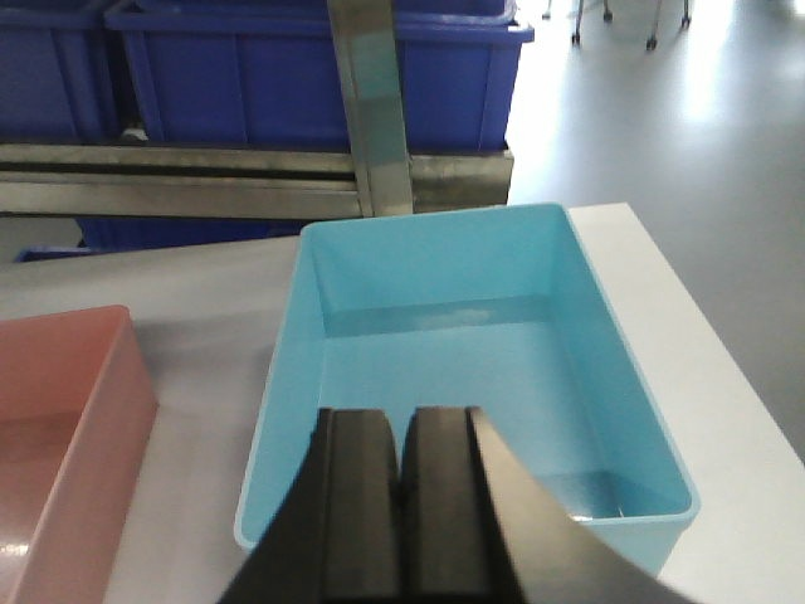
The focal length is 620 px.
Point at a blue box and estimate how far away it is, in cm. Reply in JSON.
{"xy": [473, 307], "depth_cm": 61.2}
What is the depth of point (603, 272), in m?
0.643
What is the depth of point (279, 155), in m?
0.757
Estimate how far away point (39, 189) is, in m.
0.736
